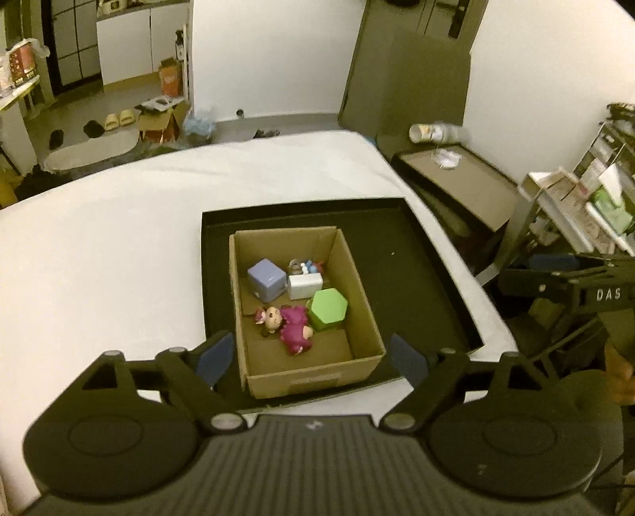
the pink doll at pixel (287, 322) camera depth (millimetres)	386
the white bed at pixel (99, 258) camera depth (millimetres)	417
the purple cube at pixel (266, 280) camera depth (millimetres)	391
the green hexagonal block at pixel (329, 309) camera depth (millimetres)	386
